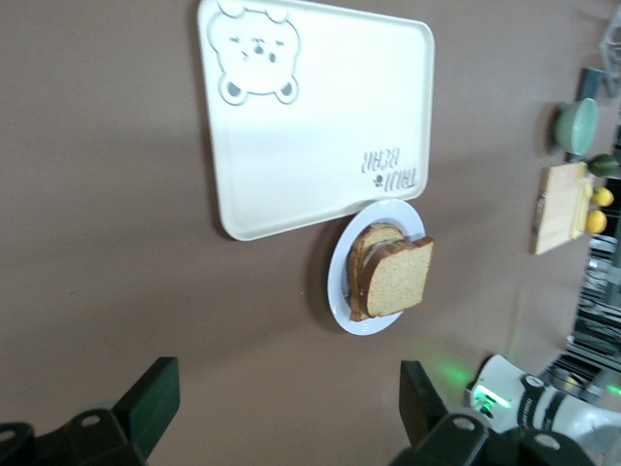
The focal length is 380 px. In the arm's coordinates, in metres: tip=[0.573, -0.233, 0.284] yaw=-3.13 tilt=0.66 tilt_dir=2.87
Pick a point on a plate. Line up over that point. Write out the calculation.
Plate: pixel (395, 213)
Going straight down, the gripper lands at: (136, 244)
Offset right in the picture ≈ 0.366 m
Offset up in the picture ≈ -0.013 m, ignoring height (the point only appears above the landing spot because of the viewpoint)
Picture right, in the arm's axes = (cos(yaw), sin(yaw)) = (cos(-3.13), sin(-3.13)) = (-1.000, -0.012)
Picture up, in the arm's axes = (-sin(yaw), cos(yaw)) = (0.012, -1.000)
Move = offset right · picture right + offset up · picture up = 0.366 · (-1.000, -0.012) + (-0.013) · (0.012, -1.000) = (-0.366, 0.009) m
New position = tip + move = (0.573, -0.233) + (-0.366, 0.009) = (0.207, -0.224) m
Length of the move = √((-0.366)² + 0.009²) = 0.366 m
Lined up already (within 0.02 m)? 0.366 ≥ 0.02, so no
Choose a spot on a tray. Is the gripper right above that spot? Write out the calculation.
Tray: pixel (317, 89)
Going straight down, the gripper lands at: (136, 244)
Offset right in the picture ≈ 0.236 m
Offset up in the picture ≈ 0.161 m
Picture right, in the arm's axes = (cos(yaw), sin(yaw)) = (cos(-3.13), sin(-3.13)) = (-1.000, -0.012)
Picture up, in the arm's axes = (-sin(yaw), cos(yaw)) = (0.012, -1.000)
Move = offset right · picture right + offset up · picture up = 0.236 · (-1.000, -0.012) + 0.161 · (0.012, -1.000) = (-0.234, -0.164) m
New position = tip + move = (0.573, -0.233) + (-0.234, -0.164) = (0.339, -0.397) m
Length of the move = √((-0.234)² + (-0.164)²) = 0.286 m
Lined up (within 0.02 m)? 0.286 ≥ 0.02, so no
